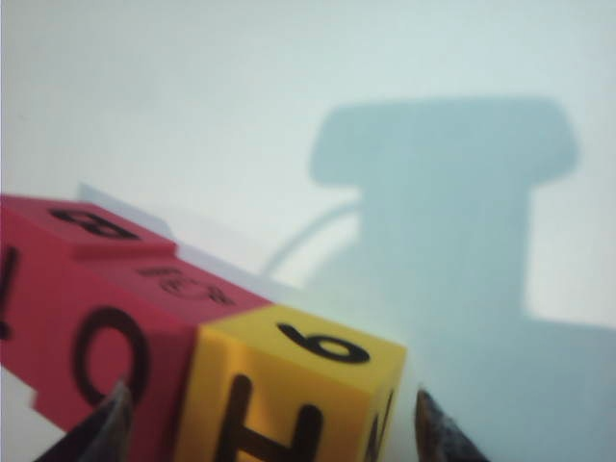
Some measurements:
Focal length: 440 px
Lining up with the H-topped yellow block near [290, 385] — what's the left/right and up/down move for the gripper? right by 4 millimetres, up by 0 millimetres
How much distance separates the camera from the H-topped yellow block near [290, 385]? 99 millimetres
